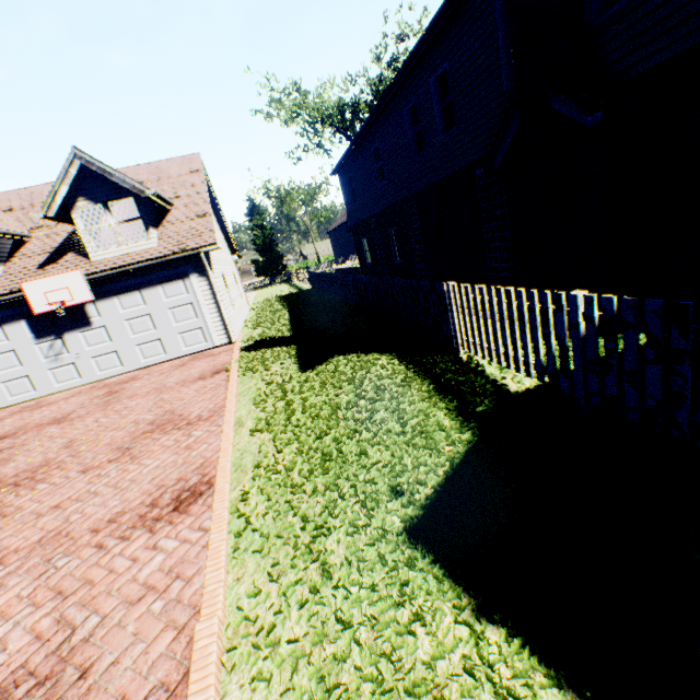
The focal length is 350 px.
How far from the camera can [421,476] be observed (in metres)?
3.94

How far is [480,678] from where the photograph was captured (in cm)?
222

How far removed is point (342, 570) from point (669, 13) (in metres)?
7.80

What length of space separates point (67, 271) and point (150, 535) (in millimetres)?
10653

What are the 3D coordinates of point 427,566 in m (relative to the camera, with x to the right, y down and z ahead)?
(0.66, 1.86, 3.01)

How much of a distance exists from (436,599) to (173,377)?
9.77 m

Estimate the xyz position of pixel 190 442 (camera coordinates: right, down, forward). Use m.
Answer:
(-2.74, 1.59, 6.02)

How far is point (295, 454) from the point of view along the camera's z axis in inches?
190

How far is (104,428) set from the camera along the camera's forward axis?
25.2ft

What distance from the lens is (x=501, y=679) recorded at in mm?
2197

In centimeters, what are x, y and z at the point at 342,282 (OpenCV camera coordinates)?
(-31, -289, 1505)

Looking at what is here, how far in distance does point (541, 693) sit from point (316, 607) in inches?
64.5

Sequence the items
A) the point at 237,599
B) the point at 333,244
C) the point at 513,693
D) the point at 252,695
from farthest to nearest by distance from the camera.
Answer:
the point at 333,244 → the point at 237,599 → the point at 252,695 → the point at 513,693

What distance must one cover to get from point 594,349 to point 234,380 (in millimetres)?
7253

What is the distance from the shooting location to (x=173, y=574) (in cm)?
346

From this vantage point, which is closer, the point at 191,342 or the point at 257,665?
the point at 257,665

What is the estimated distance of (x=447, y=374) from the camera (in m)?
5.77

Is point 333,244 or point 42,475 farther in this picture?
point 333,244

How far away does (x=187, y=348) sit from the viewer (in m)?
12.8

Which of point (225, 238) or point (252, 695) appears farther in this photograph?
point (225, 238)

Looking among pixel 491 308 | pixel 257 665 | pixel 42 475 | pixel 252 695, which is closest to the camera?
pixel 252 695

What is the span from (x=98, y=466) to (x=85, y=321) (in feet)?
26.7

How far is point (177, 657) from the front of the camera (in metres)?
2.73
